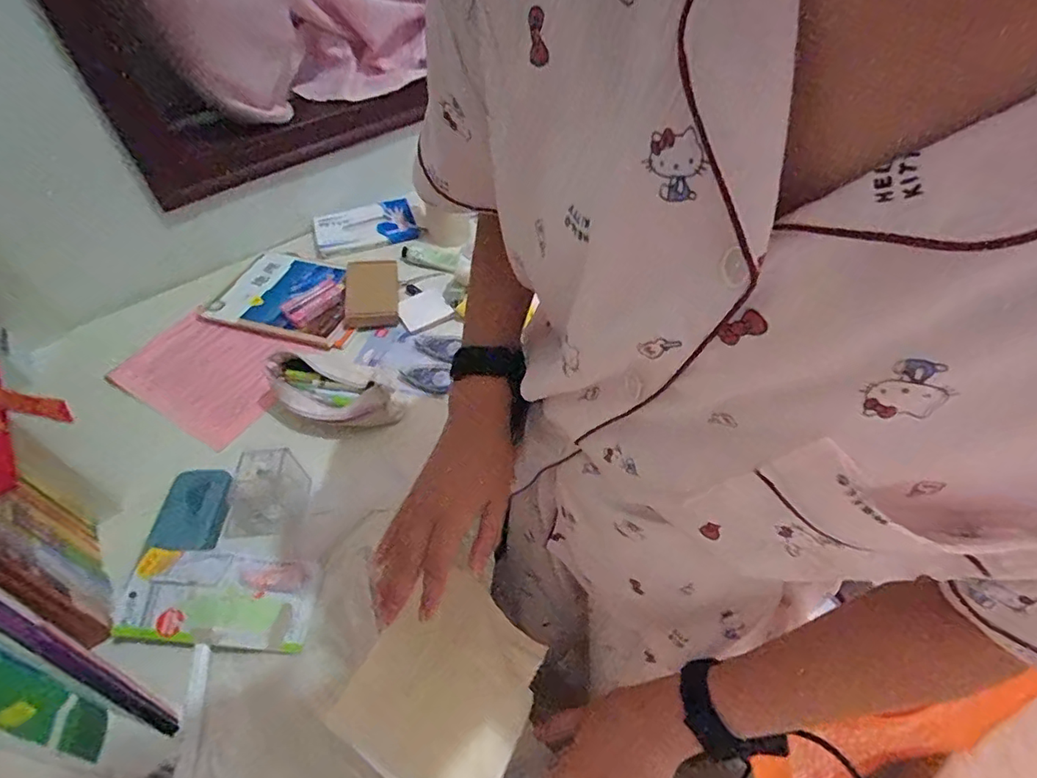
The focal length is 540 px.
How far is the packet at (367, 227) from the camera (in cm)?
103.9
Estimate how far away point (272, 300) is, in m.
0.908
